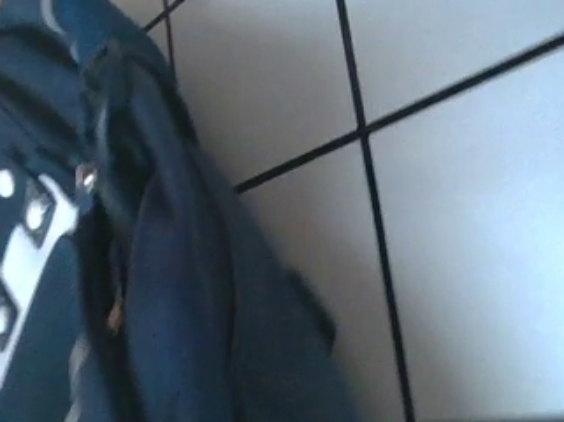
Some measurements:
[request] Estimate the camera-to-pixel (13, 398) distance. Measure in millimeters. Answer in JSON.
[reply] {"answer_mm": 300}
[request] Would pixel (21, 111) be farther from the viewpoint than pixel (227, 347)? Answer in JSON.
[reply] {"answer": true}
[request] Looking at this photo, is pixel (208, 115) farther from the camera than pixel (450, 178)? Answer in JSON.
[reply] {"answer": true}
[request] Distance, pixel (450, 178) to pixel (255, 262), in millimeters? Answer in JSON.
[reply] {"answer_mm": 65}
